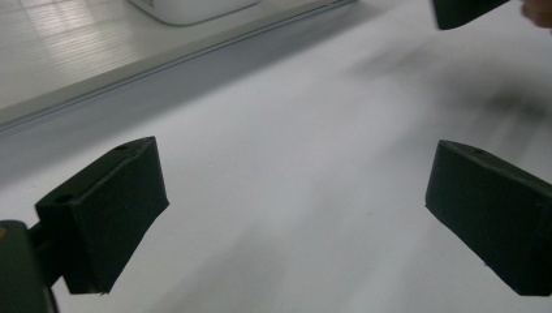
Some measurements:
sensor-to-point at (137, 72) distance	203 mm.
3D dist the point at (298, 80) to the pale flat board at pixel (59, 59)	173 mm.
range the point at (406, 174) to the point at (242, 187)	104 mm.
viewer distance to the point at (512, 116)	229 mm.
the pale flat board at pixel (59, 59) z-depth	195 mm.
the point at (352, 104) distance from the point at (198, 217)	141 mm.
